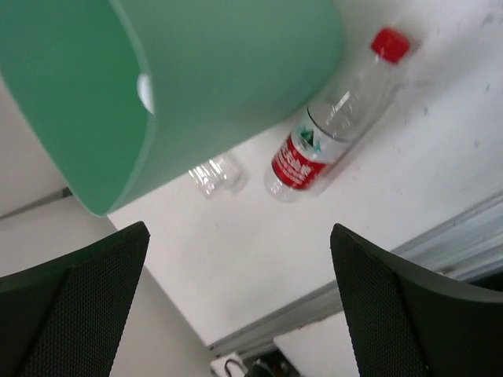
[request] How much reach is still needed along the approach axis to get level with the red-capped bottle at pixel (334, 118) (inches)?
[reply] 7.3
[request] how much left or right till im lined up with the red-capped bottle at pixel (334, 118)
(Unit: inches) Positive means right.
[reply] 3.6
